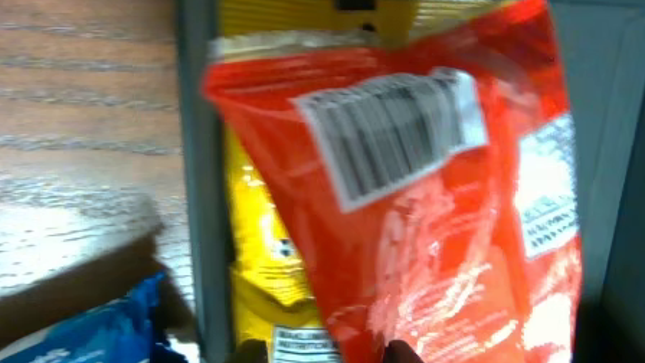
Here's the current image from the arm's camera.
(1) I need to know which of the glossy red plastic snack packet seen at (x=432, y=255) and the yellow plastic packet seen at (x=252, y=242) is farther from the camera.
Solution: yellow plastic packet
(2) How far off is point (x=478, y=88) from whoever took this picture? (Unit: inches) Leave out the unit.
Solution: 4.0
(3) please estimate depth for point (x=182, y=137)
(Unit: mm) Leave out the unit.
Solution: 157
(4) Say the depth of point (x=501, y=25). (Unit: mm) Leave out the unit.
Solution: 121
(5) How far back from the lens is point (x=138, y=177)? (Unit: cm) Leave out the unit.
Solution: 15.7
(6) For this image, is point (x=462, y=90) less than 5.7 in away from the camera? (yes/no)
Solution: Yes
